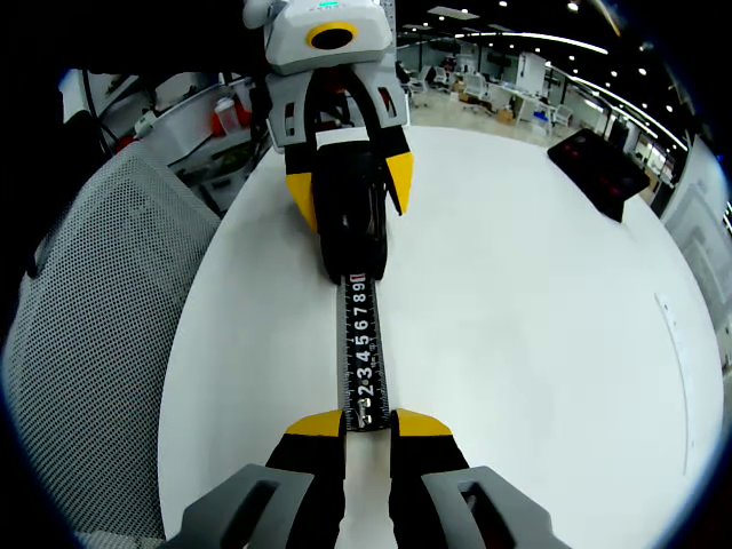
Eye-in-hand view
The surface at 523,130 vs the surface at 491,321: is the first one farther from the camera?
Yes.

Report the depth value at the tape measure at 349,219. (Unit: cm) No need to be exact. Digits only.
15

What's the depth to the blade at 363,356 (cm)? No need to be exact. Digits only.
13

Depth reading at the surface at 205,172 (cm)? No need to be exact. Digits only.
122

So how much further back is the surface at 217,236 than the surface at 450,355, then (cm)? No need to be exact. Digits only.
8

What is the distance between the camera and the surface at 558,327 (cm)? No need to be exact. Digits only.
14

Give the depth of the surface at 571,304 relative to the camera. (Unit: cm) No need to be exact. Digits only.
15

